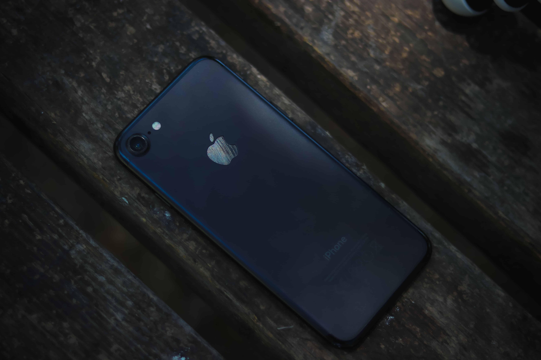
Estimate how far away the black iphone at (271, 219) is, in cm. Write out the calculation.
Edges: (154, 98), (392, 303)
True size across the line of sight ≈ 14.3 cm
Size in pixels = √((392 - 154)² + (303 - 98)²) = 314 px
Focal length ≈ 980 px
Distance = focal length × true size / size in pixels = 980 × 14.3 / 314 = 44.6 cm
